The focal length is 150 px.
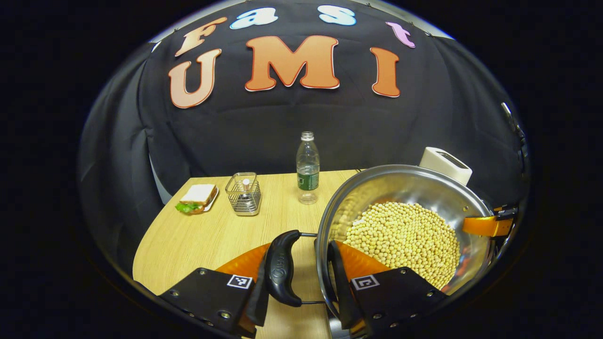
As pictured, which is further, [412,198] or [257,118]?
[257,118]

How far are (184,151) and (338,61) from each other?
0.752 meters

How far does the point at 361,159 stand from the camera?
0.623 meters

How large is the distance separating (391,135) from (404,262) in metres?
0.595

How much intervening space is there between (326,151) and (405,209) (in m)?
0.436

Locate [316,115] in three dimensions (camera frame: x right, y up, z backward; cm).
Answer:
(5.4, 22.2, -48.6)

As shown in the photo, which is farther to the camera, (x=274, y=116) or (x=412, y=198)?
(x=274, y=116)

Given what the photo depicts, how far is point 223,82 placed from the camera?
366mm

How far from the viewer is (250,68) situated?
0.345m

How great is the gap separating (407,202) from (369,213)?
81mm

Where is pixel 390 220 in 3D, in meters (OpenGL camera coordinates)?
(0.130, -0.081, -0.179)

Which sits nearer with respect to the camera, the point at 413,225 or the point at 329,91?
the point at 413,225

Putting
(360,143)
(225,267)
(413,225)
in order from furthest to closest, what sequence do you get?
(360,143), (413,225), (225,267)

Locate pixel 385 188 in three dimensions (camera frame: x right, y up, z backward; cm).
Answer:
(13.4, -3.2, -21.1)

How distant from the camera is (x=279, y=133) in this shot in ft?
1.744

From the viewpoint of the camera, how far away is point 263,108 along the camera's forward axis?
0.458 meters

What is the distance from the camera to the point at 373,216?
19.6cm

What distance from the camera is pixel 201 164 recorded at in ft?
1.934

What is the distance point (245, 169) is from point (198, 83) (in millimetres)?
463

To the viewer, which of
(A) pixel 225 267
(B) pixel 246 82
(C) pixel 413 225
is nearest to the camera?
(A) pixel 225 267

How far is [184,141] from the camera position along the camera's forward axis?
1.661 feet

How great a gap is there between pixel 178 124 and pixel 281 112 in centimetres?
45.9

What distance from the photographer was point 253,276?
72 mm
